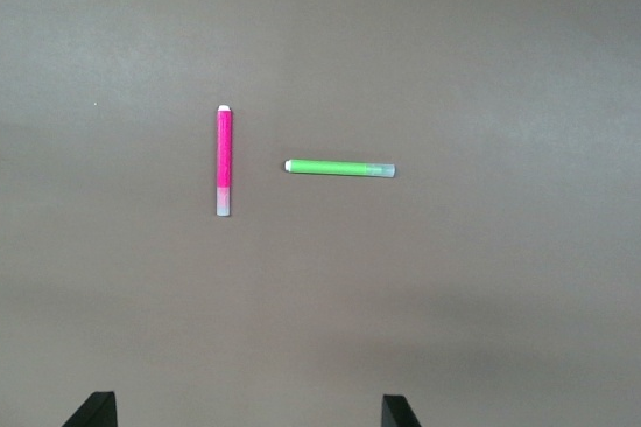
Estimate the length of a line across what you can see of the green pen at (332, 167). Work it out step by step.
Actual size ~ 13.6 cm
Edge pixels: (284, 165), (395, 171)
Size in pixels = sqrt((395 - 284)**2 + (171 - 165)**2) = 111 px
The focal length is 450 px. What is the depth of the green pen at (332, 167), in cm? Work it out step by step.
Distance from the camera = focal length * actual size / size in pixels = 450 * 13.6 / 111 = 55.1 cm
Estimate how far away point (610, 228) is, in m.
0.563
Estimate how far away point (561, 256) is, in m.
0.572
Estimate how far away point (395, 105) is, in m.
0.542
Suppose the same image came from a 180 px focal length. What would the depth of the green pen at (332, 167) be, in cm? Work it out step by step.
Distance from the camera = focal length * actual size / size in pixels = 180 * 13.6 / 111 = 22.1 cm
